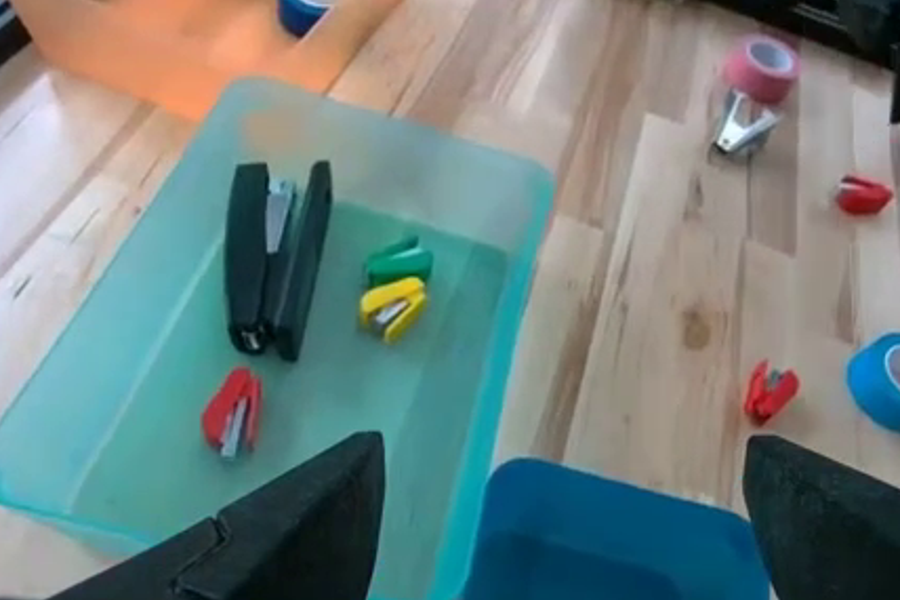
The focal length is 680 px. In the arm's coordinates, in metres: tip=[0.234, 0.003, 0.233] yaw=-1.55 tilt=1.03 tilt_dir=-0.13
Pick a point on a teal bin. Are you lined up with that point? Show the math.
Teal bin: pixel (93, 460)
Where the gripper would land, going straight down: below the image
Gap right in the image ≈ -0.156 m
Gap up in the image ≈ 0.107 m
Image right, in the arm's axes = (cos(yaw), sin(yaw)) = (cos(-1.55), sin(-1.55)) = (0.021, -1.000)
Image up, in the arm's axes = (-sin(yaw), cos(yaw)) = (1.000, 0.021)
Move = gap right * image right + gap up * image up = -0.156 * (0.021, -1.000) + 0.107 * (1.000, 0.021) = (0.104, 0.158) m
Target = tip + move = (0.234, 0.003) + (0.104, 0.158) = (0.338, 0.161) m
Length of the move = sqrt(0.104^2 + 0.158^2) = 0.189 m
Lined up (within 0.02 m)? 0.189 >= 0.02, so no
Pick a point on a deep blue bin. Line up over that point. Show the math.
Deep blue bin: pixel (621, 565)
Where the gripper would land, going straight down: below the image
Gap right in the image ≈ 0.105 m
Gap up in the image ≈ 0.079 m
Image right, in the arm's axes = (cos(yaw), sin(yaw)) = (cos(-1.55), sin(-1.55)) = (0.021, -1.000)
Image up, in the arm's axes = (-sin(yaw), cos(yaw)) = (1.000, 0.021)
Move = gap right * image right + gap up * image up = 0.105 * (0.021, -1.000) + 0.079 * (1.000, 0.021) = (0.081, -0.103) m
Target = tip + move = (0.234, 0.003) + (0.081, -0.103) = (0.315, -0.100) m
Length of the move = sqrt(0.081^2 + (-0.103)^2) = 0.131 m
Lined up to begin with (within 0.02 m)? 0.131 >= 0.02, so no
